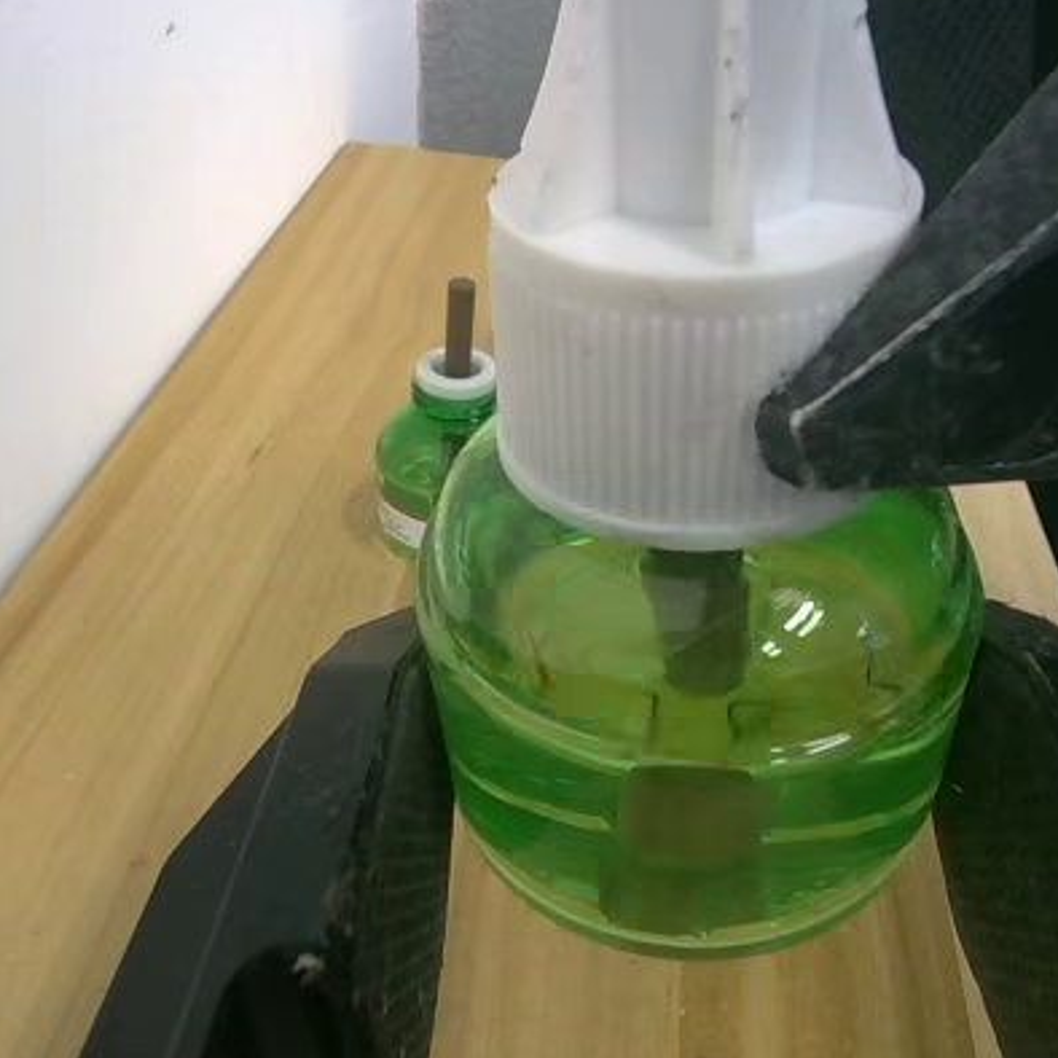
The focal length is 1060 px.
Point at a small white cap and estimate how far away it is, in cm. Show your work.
Pixel: (710, 189)
Edge pixels: (495, 225), (914, 225)
Size in pixels = 914 - 495 = 419 px
Real size ≈ 2.4 cm
Depth = focal length * real size / size in pixels = 1060 * 2.4 / 419 = 6.1 cm
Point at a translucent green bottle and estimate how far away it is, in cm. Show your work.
Pixel: (696, 739)
Edge pixels: (433, 671), (946, 744)
Size in pixels = sqrt((946 - 433)^2 + (744 - 671)^2) = 518 px
Real size ≈ 3.8 cm
Depth = focal length * real size / size in pixels = 1060 * 3.8 / 518 = 7.8 cm
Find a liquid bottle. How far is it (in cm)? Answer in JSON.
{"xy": [702, 659], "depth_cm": 7.1}
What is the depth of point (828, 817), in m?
0.08
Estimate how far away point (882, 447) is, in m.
0.06
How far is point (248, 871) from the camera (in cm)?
6.2
